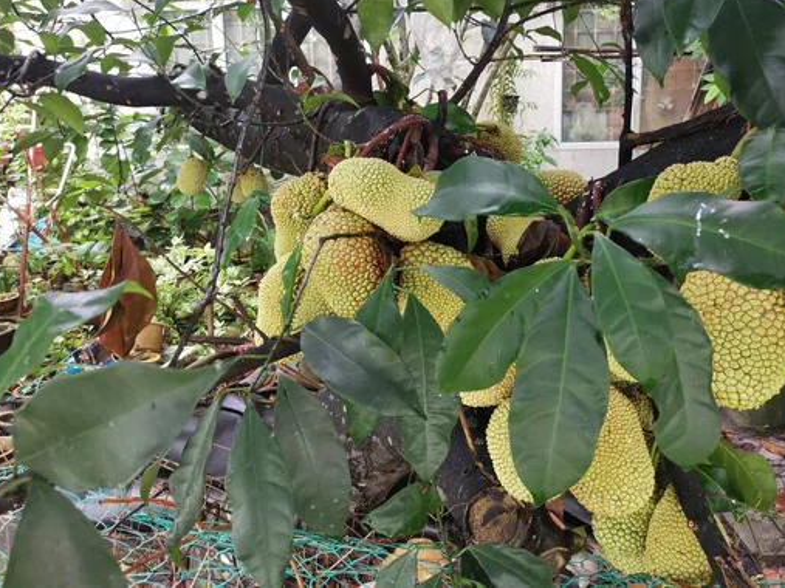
(1) Measure how much further back pixel (x=505, y=297) is relative to pixel (x=155, y=424). Measure in mm. Digits only.
Solution: 179
(2) how far away is the jackfruit @ (x=747, y=338) from pixel (x=452, y=369)
Measure in mm. Digits only.
Solution: 466
(3) So how far away from us is the jackfruit @ (x=747, y=338) in this picture (mm)? Digits only.
Solution: 1190
